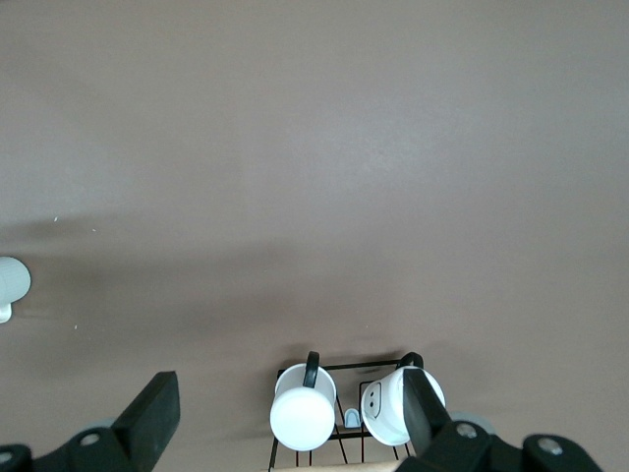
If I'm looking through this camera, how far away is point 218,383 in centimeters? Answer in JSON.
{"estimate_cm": 65.8}

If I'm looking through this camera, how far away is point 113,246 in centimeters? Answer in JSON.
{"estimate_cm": 62.9}

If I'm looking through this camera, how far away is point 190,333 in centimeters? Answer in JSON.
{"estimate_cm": 64.7}

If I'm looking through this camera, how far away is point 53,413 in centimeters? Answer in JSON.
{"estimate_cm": 66.7}

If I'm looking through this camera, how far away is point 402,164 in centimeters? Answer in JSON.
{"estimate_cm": 60.9}

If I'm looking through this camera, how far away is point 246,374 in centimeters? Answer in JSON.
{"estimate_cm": 65.5}

